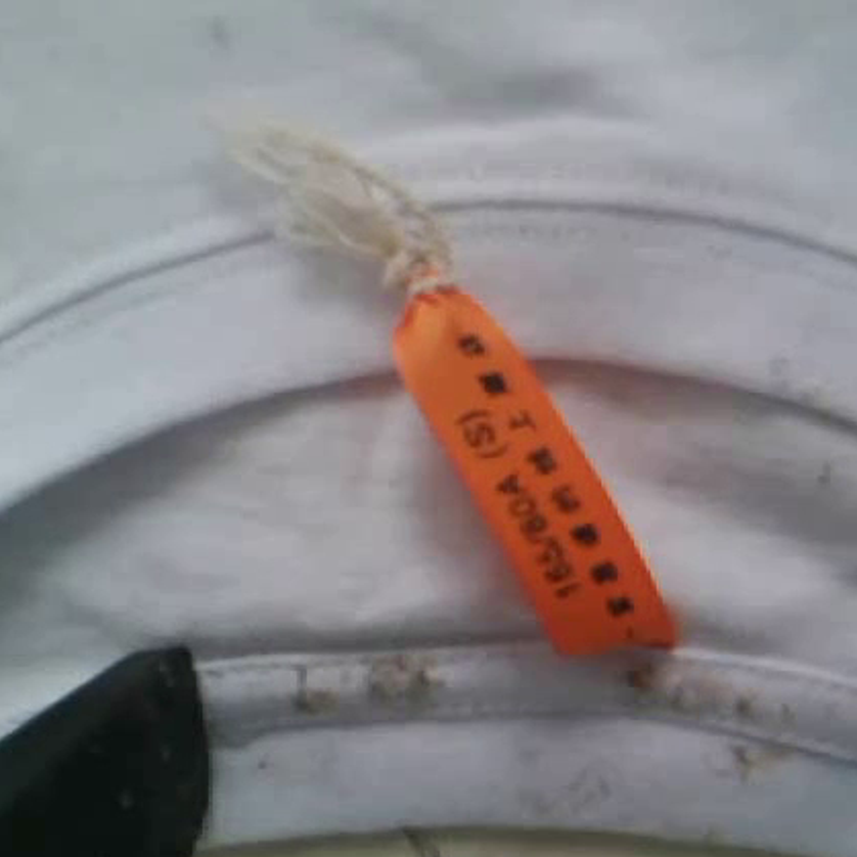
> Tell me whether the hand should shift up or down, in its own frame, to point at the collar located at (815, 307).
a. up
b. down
a. up
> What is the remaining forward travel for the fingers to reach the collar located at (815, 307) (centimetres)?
1.0 centimetres.
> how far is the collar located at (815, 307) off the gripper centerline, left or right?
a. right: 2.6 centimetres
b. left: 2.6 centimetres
a. right: 2.6 centimetres
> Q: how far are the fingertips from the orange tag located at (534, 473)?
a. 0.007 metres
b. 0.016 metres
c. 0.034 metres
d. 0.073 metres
c. 0.034 metres
